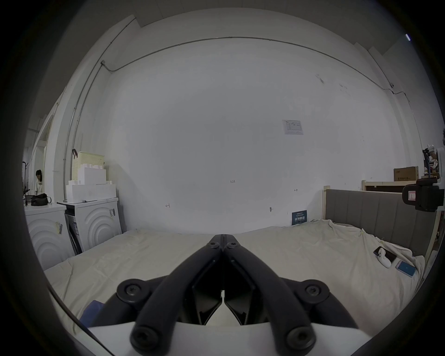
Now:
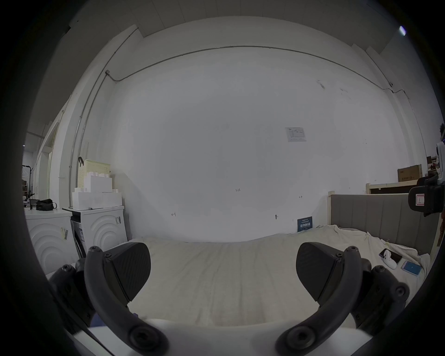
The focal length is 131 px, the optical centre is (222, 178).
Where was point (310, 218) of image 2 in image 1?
[304, 212]
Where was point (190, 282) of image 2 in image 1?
hidden
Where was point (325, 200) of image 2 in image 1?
[321, 194]
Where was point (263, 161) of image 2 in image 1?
[258, 153]
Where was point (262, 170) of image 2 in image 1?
[258, 162]
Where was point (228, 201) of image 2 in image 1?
[222, 192]
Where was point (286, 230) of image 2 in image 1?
[280, 222]
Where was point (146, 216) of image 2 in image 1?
[140, 208]
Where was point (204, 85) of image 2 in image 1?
[201, 75]
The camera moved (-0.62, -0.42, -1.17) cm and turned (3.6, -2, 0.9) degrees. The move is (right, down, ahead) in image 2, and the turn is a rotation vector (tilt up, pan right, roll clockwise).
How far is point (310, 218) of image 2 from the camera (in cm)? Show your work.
Match in image 1: (304, 212)
Lens distortion: too large to triangulate
Depth by eye ≈ 107.8 cm
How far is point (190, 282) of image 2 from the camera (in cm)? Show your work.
Match in image 1: hidden, so can't triangulate
Depth by eye ≈ 49.6 cm
